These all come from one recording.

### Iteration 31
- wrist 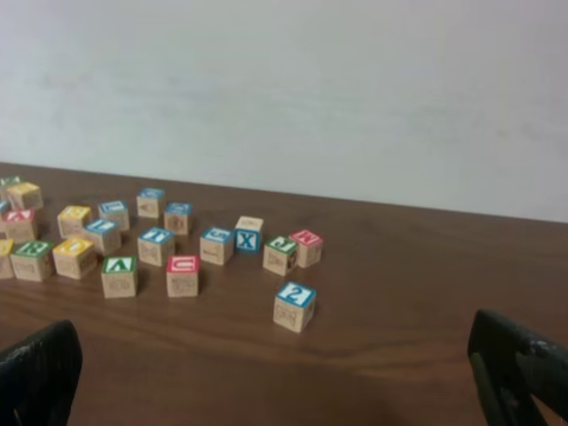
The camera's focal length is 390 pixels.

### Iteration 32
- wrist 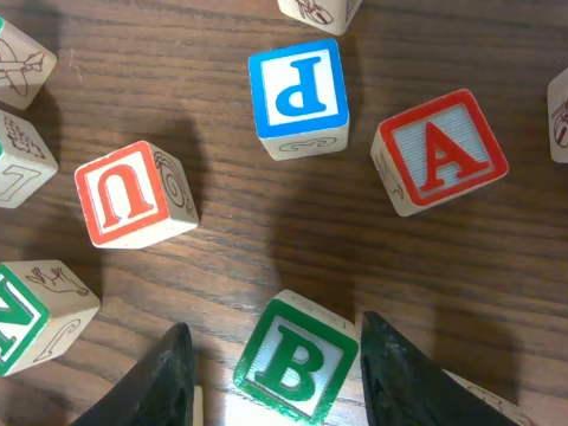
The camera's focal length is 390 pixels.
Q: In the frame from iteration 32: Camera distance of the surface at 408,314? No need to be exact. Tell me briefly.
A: 6 inches or so.

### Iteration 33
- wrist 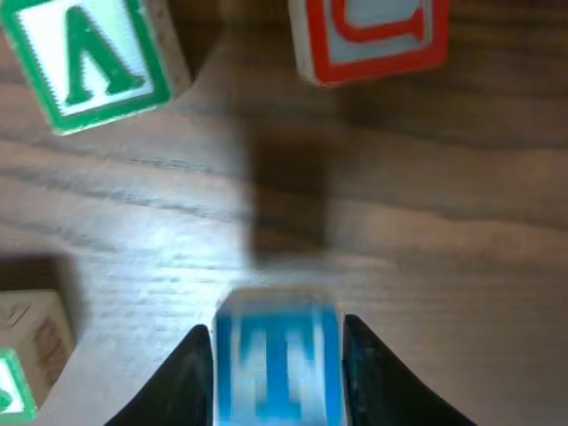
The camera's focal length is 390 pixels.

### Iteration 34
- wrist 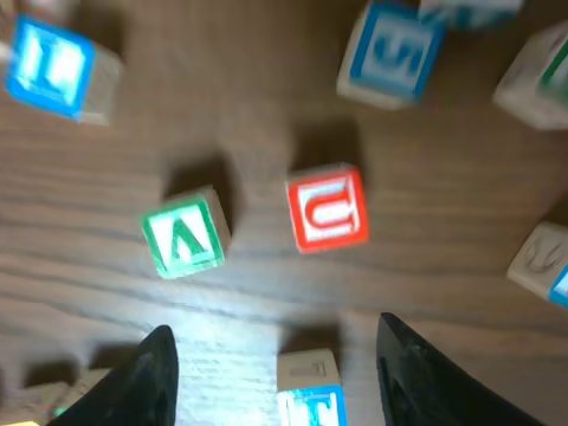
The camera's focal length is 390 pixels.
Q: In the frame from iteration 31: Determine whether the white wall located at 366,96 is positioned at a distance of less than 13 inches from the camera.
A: no
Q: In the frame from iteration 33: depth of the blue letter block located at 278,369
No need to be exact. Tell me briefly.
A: Around 3 inches.
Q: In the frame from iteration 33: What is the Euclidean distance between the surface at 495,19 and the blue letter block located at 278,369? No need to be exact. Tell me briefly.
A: About 4 inches apart.
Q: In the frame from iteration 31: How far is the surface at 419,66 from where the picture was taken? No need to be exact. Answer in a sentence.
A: I'd say 21 inches.
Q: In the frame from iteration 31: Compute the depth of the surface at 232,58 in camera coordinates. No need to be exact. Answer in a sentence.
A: The surface at 232,58 sits about 22 inches away.
